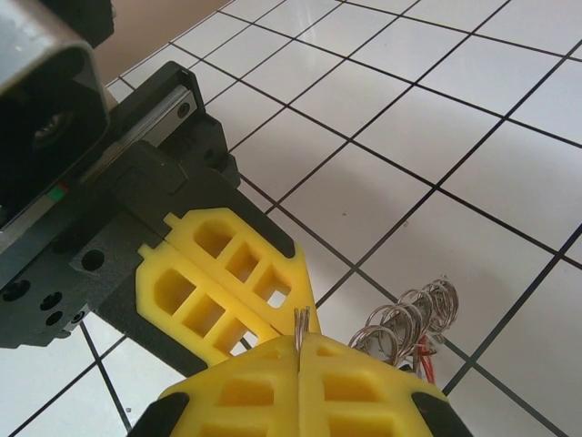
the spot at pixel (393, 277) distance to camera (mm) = 270
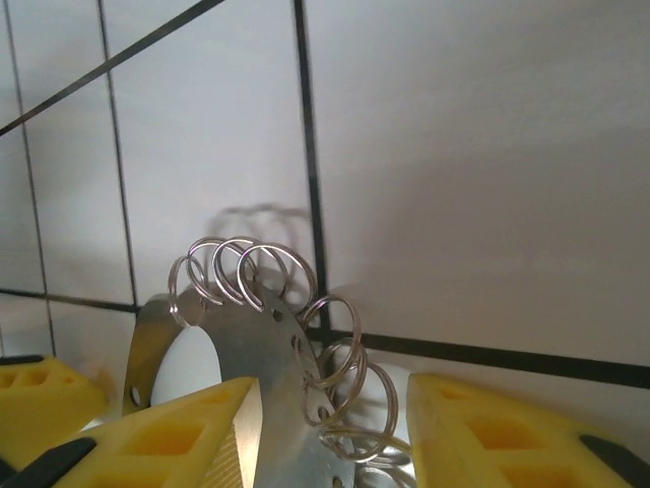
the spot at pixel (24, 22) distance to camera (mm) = 204
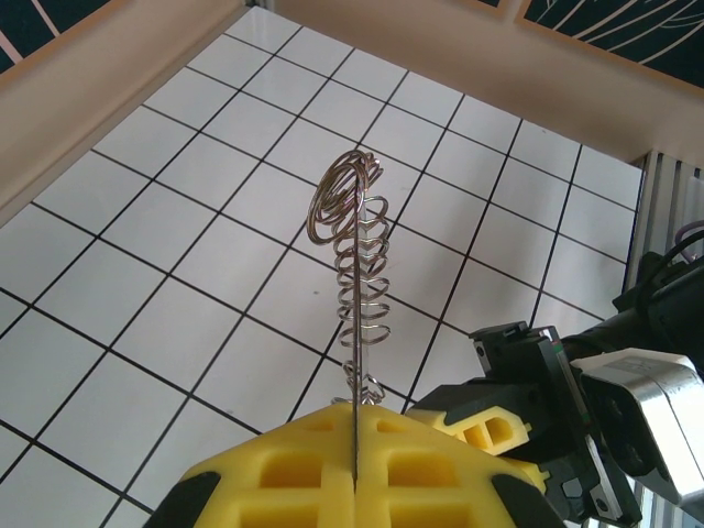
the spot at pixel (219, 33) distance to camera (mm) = 709
